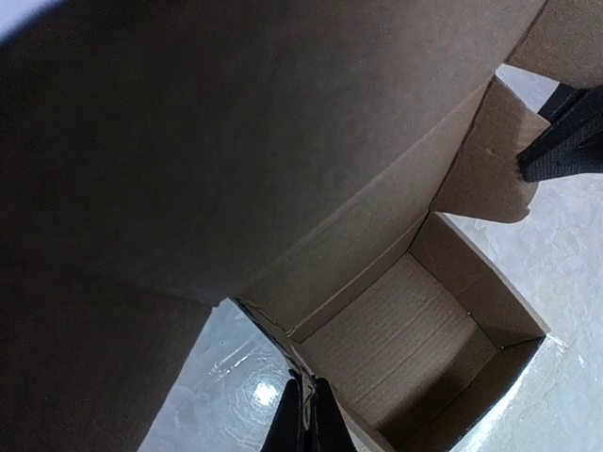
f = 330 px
Question: Estimate how far the point at (x=250, y=358) lies from the point at (x=357, y=405) in the physical scene. I need it in inches. No need to be exact. Don't use digits.
Answer: three inches

Question: Depth to the point at (x=507, y=156), please. I need it in inches. No need to be exact. Don't use digits.
Answer: four inches

Question: From the camera, how far is the point at (x=250, y=358)? I need it in inches. No need to be exact. Don't use digits.
Answer: nine inches

Question: What's the distance from my viewpoint to the point at (x=520, y=160)? I need it in inches. No need to be exact. Don't use digits.
Answer: four inches

Question: Depth estimate for the point at (x=381, y=324), please. I need it in inches. No need to be exact. Don't use digits.
Answer: eight inches

